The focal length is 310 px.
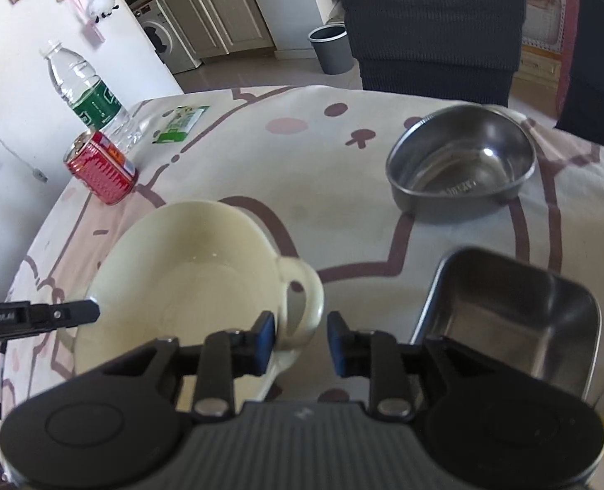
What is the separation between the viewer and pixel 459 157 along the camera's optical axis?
0.713ft

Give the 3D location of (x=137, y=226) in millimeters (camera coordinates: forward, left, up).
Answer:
(196, 116, 14)

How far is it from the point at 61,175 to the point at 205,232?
0.916 meters

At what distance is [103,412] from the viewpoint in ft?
0.155

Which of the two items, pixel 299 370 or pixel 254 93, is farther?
pixel 254 93

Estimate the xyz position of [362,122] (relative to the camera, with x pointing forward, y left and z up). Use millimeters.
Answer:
(286, -60, 122)

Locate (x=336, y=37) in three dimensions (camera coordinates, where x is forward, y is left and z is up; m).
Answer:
(1.430, -0.193, 1.161)

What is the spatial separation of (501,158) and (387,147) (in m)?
0.103

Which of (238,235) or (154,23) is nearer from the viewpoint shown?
(238,235)

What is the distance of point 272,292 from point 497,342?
143 millimetres

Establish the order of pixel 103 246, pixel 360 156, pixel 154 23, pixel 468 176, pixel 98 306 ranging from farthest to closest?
pixel 154 23
pixel 103 246
pixel 360 156
pixel 468 176
pixel 98 306

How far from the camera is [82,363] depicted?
0.156 meters

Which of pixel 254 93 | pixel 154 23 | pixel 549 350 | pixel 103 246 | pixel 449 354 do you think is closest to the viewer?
pixel 449 354

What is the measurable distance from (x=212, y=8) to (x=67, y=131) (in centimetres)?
175.3

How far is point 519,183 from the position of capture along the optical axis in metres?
0.157

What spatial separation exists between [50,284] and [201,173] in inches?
11.05

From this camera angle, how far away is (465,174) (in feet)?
0.708

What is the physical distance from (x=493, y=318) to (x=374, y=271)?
89 mm

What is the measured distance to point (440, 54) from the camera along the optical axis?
52.3 centimetres

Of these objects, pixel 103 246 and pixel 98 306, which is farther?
pixel 103 246

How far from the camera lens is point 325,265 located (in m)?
0.224

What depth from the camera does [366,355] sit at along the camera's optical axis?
9.1 cm

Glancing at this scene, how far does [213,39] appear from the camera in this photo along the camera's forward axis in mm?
2044
